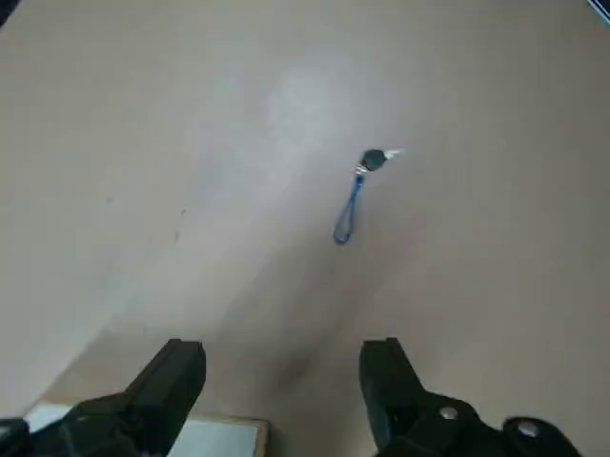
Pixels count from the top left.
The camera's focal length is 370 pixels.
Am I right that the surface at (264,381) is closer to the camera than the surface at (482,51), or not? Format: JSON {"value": false}
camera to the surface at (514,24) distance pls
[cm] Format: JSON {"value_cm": 46.7}
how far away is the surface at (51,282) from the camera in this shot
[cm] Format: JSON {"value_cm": 52.1}
